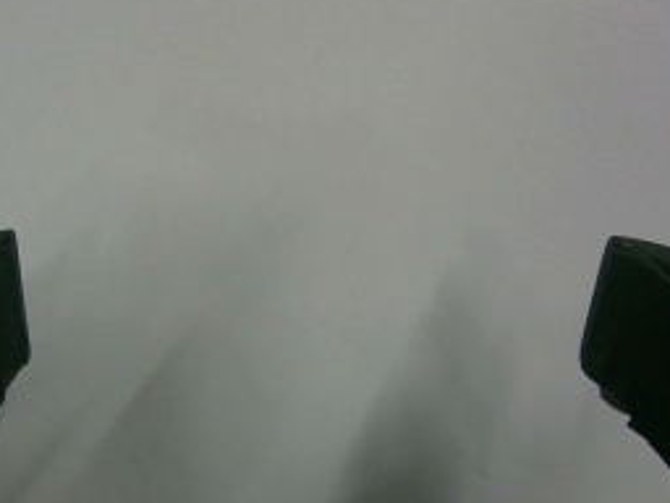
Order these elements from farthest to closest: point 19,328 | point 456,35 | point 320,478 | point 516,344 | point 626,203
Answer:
1. point 456,35
2. point 626,203
3. point 516,344
4. point 320,478
5. point 19,328

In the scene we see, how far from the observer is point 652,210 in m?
0.174

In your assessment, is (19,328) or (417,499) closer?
(19,328)

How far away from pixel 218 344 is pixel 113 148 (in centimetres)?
6.4

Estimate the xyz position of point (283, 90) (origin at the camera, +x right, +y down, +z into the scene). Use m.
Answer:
(-0.016, -0.049, 0.171)

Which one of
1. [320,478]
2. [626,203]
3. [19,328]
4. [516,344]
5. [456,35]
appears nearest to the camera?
[19,328]

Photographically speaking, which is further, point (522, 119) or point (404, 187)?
point (522, 119)

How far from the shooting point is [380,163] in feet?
0.539

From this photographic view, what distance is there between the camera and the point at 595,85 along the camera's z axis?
0.198 meters

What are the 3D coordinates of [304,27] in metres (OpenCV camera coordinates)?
(-0.010, -0.074, 0.187)

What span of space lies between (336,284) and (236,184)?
3.8 cm

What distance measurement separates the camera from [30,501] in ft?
0.345

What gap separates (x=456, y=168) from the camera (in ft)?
0.553

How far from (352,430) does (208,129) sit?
0.090 m

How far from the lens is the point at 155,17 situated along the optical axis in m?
0.178

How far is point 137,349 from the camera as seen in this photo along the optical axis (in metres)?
0.124

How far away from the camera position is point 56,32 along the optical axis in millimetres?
167

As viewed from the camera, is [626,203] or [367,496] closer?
[367,496]

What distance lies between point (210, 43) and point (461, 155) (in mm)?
85

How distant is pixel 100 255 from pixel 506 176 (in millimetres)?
114

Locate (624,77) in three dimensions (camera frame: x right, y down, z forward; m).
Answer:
(0.095, -0.058, 0.202)

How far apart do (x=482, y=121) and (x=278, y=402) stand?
0.351 ft

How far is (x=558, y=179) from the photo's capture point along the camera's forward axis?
0.570 feet
